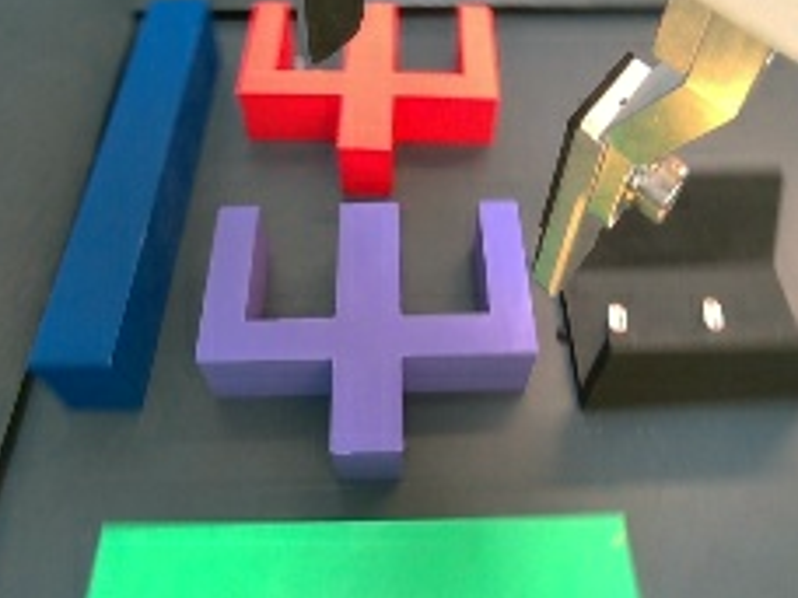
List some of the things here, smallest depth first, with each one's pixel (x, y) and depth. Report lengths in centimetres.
- blue rectangular block: [99, 326], 24.5 cm
- purple trident-shaped block: [369, 351], 24.9 cm
- red trident-shaped block: [369, 106], 31.9 cm

